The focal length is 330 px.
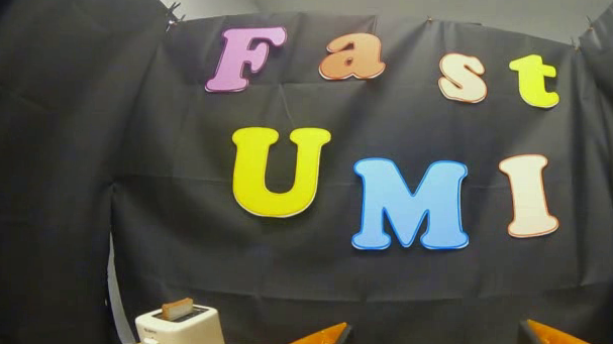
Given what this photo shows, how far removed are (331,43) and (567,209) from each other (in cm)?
104.1

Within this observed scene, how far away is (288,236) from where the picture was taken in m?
0.950

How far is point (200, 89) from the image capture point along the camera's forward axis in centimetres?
126.1

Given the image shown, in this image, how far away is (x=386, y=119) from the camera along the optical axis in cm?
99.0

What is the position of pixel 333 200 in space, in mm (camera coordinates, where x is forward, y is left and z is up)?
(947, -77, -92)

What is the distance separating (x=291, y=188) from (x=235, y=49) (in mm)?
751

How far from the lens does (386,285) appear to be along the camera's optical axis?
82.0 cm

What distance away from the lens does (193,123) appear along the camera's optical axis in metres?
1.202

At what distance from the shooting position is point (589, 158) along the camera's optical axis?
734 mm

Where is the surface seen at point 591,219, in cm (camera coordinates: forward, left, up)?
(67.2, -79.1, -14.9)

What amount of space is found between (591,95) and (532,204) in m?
0.553

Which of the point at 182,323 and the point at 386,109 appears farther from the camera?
the point at 386,109

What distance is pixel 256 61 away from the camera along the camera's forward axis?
4.069ft

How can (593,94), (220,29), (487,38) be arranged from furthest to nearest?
(220,29) > (487,38) > (593,94)

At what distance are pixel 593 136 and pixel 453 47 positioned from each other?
1.998 ft

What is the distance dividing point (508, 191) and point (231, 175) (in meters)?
0.854

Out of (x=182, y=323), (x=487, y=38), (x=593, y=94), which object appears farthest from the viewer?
(x=487, y=38)

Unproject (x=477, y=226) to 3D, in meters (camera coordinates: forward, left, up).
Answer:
(0.795, -0.455, -0.170)

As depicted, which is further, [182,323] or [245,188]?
[245,188]

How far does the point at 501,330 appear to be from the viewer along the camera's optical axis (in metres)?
0.663

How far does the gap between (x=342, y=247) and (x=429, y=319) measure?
1.075ft

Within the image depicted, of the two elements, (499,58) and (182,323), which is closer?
(182,323)

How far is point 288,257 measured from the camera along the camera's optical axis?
36.55 inches
